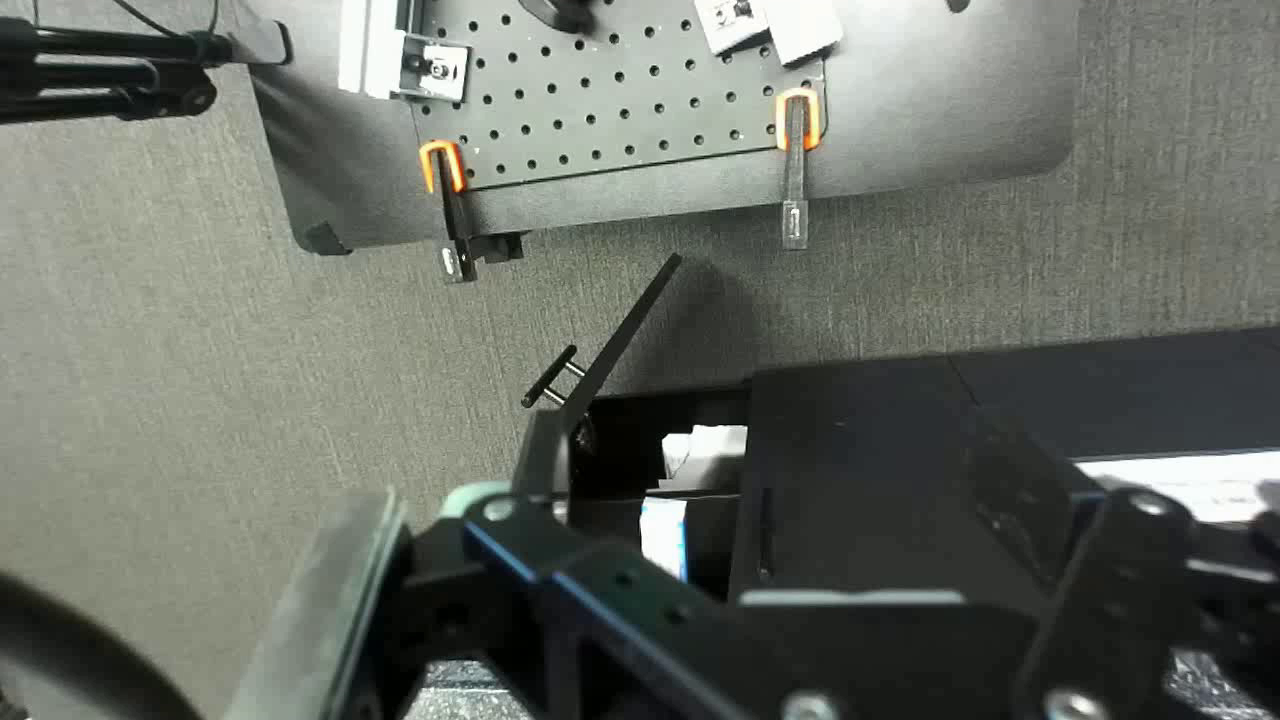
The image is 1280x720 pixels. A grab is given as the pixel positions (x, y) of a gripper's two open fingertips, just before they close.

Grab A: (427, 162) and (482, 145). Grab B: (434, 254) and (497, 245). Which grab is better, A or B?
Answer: B

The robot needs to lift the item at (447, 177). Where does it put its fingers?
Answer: [[431, 218], [485, 204]]

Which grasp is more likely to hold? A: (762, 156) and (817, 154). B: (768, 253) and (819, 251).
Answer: A

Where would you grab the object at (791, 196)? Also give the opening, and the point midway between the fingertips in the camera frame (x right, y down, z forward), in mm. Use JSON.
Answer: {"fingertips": [[770, 167], [819, 169]], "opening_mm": 34, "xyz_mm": [110, -139, 525]}

